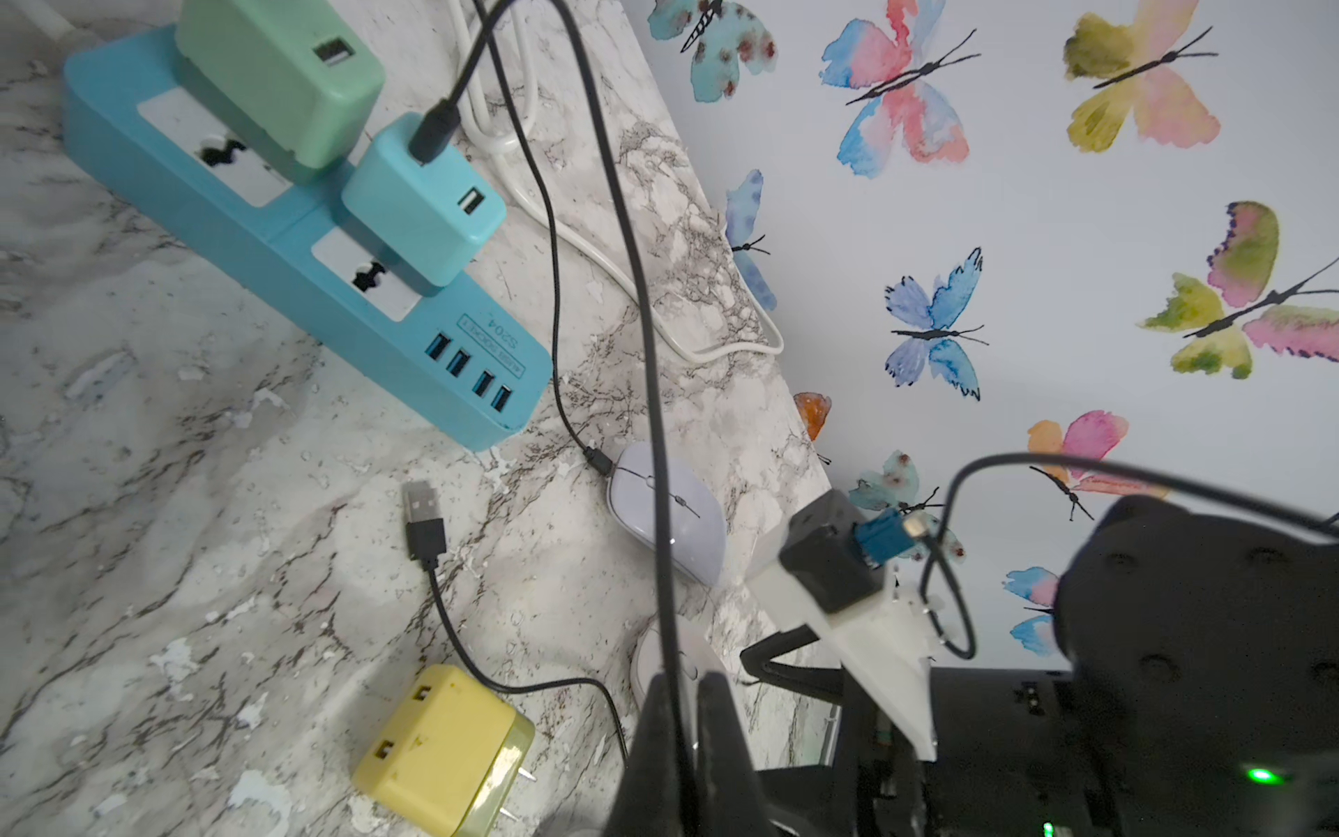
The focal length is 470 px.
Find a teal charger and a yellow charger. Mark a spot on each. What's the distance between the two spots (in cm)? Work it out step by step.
Teal charger: at (423, 210), depth: about 15.7 cm
Yellow charger: at (441, 748), depth: about 16.2 cm
Difference in the image plane: about 17.1 cm
Depth difference = 16.2 - 15.7 = 0.5 cm
Straight-line distance = sqrt(difference in the image plane^2 + depth difference^2) = sqrt(17.1^2 + 0.5^2) = 17.1 cm
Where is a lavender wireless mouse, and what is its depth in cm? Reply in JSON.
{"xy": [698, 535], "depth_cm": 31.9}
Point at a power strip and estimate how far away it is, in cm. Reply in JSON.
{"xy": [291, 238], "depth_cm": 16.0}
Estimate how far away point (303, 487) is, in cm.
17.0
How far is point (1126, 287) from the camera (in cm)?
41.1
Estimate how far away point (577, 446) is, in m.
0.271
